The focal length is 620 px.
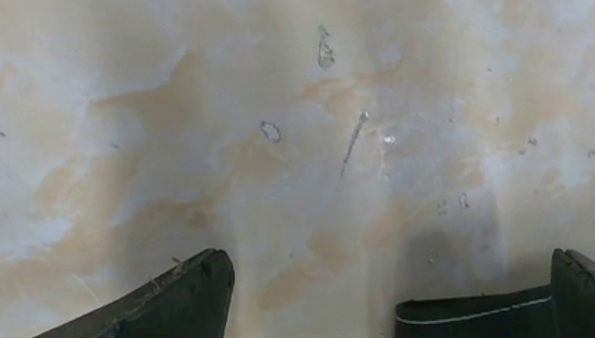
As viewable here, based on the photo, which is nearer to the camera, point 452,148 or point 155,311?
point 155,311

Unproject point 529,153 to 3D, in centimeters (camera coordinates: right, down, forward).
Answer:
(6.7, -0.4, 17.2)

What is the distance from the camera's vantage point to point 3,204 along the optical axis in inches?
5.62

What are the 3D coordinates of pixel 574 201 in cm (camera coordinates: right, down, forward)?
(8.3, 1.0, 17.7)

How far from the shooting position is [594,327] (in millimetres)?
110

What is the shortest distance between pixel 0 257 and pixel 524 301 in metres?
0.126

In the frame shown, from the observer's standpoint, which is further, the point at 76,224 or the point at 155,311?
the point at 76,224

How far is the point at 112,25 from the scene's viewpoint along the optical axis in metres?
0.145

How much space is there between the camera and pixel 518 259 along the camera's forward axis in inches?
6.82

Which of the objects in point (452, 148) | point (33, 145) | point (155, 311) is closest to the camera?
point (155, 311)

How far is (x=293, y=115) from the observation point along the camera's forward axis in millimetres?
156

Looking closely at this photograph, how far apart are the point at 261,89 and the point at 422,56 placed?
0.145 ft

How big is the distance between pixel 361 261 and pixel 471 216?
0.034 meters

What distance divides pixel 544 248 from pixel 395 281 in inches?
1.90

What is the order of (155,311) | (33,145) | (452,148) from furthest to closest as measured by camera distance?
(452,148) → (33,145) → (155,311)

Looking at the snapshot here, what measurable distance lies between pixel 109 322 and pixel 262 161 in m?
0.062

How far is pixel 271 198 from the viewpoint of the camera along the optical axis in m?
0.156

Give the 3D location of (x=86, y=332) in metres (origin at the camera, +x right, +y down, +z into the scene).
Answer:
(-0.032, 0.025, 0.098)

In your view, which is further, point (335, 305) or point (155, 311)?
point (335, 305)

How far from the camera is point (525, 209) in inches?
6.81

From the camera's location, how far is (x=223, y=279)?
15.1 cm

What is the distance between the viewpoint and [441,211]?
0.547 feet
